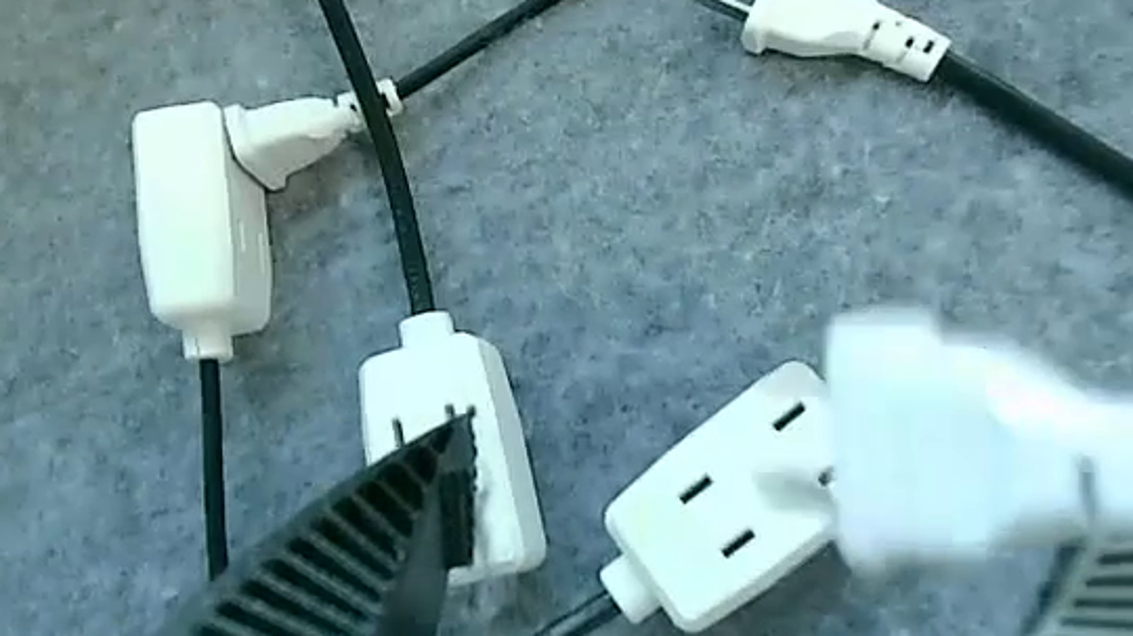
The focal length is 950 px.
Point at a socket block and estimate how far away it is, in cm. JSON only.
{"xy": [727, 525], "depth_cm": 18.0}
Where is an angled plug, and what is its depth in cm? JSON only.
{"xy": [296, 129], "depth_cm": 23.0}
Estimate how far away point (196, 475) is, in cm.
24.5
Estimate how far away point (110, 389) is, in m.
0.258
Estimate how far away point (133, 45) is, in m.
0.283
